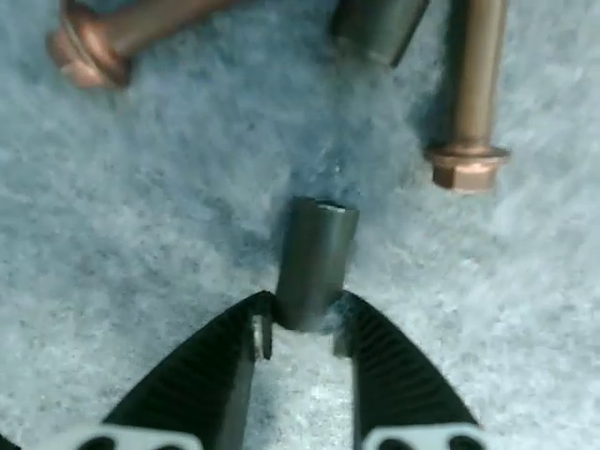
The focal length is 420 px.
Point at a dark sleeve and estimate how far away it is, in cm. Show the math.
Location: (318, 262)
Edges: (281, 259), (345, 272)
Apparent size = √((345 − 281)² + (272 − 259)²) = 65 px
Actual size ≈ 1.8 cm
Distance = focal length × actual size / apparent size = 420 × 1.8 / 65 = 11.6 cm
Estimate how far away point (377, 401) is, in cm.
8.4
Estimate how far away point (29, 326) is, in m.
0.143
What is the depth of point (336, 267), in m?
0.111
